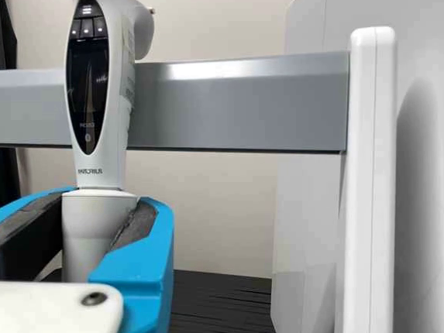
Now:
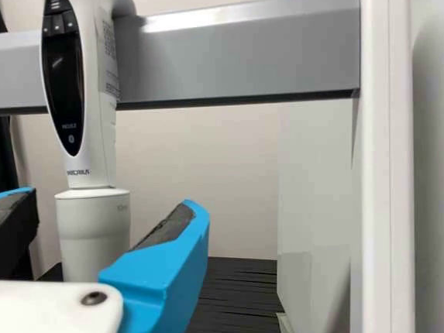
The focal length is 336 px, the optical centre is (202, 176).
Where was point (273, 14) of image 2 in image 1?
[268, 73]
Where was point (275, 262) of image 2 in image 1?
[270, 280]
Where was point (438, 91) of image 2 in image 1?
[423, 153]
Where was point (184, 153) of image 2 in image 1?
[184, 169]
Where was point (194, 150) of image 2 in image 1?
[195, 166]
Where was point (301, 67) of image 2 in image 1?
[292, 125]
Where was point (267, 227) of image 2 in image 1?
[264, 245]
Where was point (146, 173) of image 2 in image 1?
[146, 186]
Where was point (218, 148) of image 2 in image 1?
[218, 165]
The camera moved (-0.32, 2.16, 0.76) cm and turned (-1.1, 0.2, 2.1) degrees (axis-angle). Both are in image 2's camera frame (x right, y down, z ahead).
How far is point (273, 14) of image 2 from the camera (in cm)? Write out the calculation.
Same point in image 1: (268, 73)
Lens distortion: small
With the camera's turn undone = (268, 73) rotated by (1.1, -0.2, -2.1) degrees = (263, 64)
Parallax in y = 64 − 14 = 50 px
Pixels from centre = 64 − 176 = -112 px
Depth = (focal length × move down − pixels from centre × move ahead) / parallax = (336 × 2.16 − (-112) × 0.76) / 50 = (725.76 − (-85.12)) / 50 = 810.88 / 50 = 16.2 cm
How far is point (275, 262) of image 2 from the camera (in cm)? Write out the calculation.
Same point in image 1: (270, 280)
Lens distortion: small
With the camera's turn undone = (270, 280) rotated by (1.1, -0.2, -2.1) degrees = (272, 270)
Parallax in y = 270 − 262 = 8 px, too small to triangulate
Depth by eye ≈ 68.5 cm
